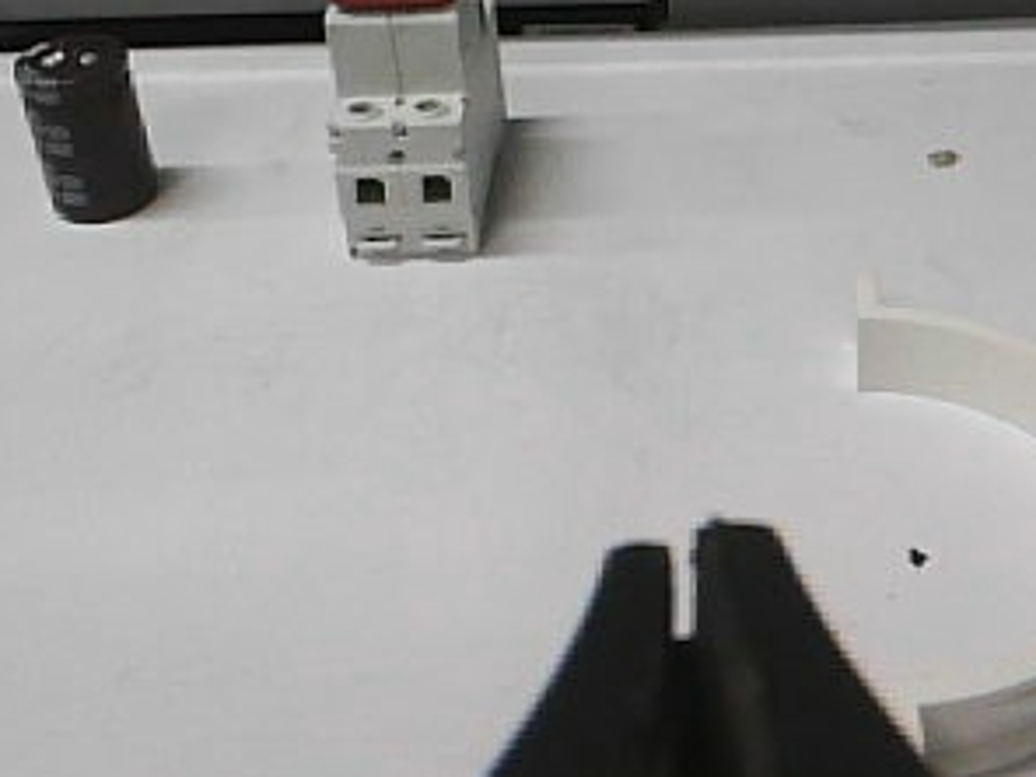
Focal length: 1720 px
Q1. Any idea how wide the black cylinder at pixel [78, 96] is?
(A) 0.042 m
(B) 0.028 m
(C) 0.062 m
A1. B

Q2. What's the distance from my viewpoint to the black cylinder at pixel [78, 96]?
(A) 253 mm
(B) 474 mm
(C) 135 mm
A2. B

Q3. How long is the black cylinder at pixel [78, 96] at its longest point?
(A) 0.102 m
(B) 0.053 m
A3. B

